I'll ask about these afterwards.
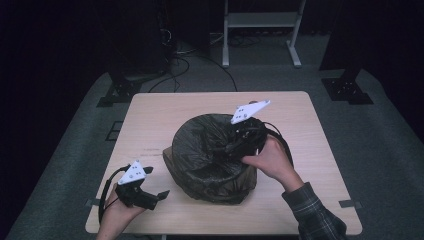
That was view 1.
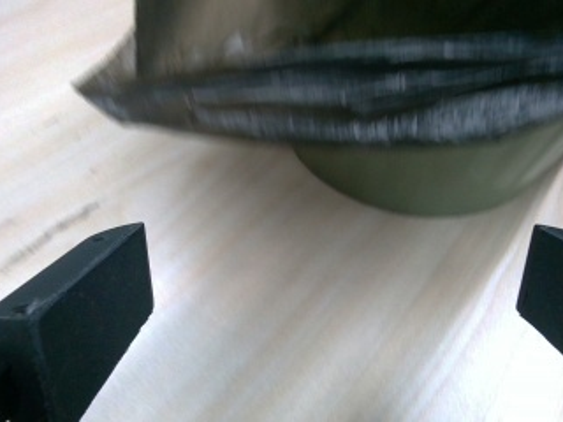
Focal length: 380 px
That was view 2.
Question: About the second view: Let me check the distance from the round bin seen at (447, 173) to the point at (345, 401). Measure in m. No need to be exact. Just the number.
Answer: 0.10

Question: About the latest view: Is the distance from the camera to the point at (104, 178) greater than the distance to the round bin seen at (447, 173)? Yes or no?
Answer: yes

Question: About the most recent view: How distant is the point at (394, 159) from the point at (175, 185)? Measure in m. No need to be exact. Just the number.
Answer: 0.12

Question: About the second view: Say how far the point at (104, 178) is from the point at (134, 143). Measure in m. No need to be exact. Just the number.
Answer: 0.03

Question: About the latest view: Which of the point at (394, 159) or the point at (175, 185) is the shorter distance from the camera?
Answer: point at (394, 159)

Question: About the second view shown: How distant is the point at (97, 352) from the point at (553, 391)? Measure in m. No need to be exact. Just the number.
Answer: 0.17

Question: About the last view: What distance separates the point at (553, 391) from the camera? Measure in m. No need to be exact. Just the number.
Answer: 0.14

